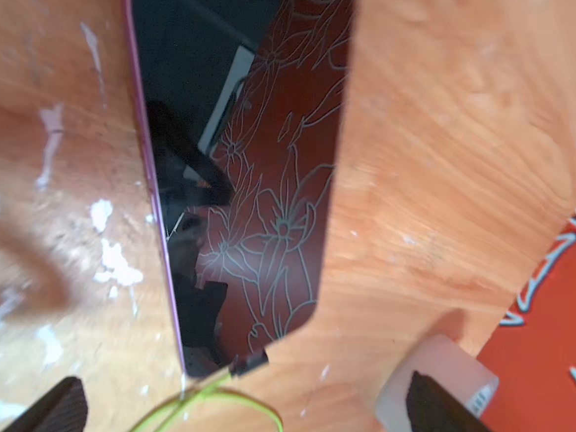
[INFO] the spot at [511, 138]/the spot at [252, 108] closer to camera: The spot at [252, 108].
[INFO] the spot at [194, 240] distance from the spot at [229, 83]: 5 centimetres.
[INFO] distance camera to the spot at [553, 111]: 26 centimetres.
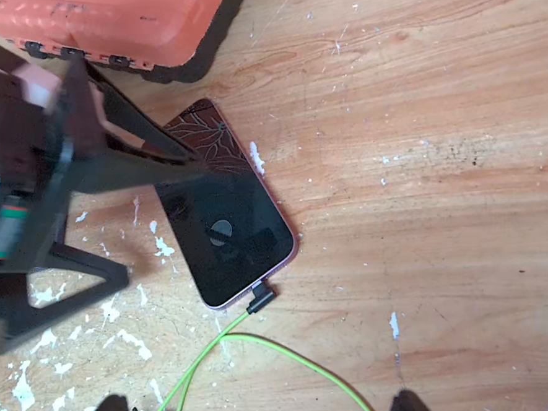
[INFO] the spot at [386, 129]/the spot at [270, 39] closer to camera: The spot at [386, 129].
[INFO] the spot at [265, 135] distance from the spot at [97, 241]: 15 centimetres.
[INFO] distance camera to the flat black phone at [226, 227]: 28 centimetres.
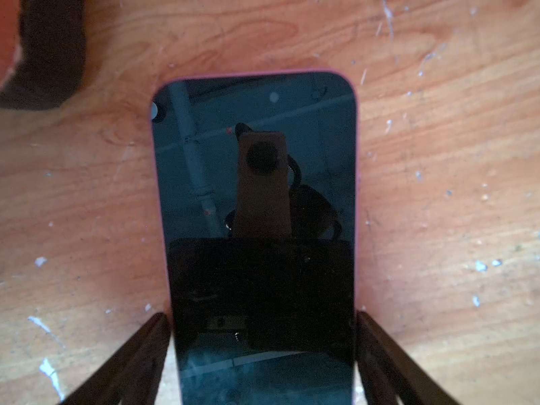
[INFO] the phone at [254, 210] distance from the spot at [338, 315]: 5 centimetres.
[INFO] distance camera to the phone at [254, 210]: 8 centimetres.
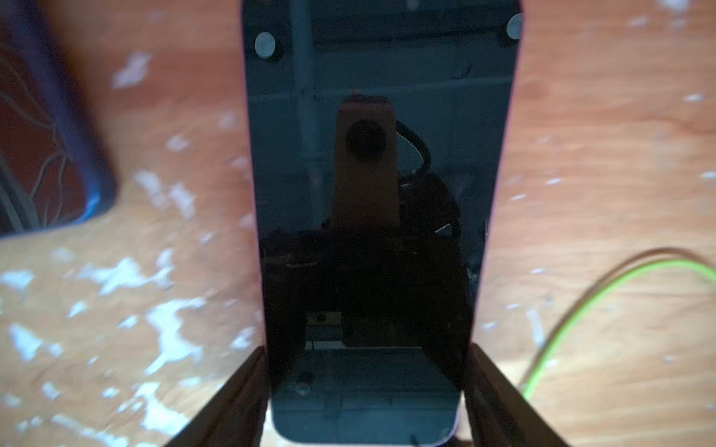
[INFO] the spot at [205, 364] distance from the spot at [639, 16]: 18 centimetres.
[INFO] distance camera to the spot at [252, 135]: 7 centimetres.
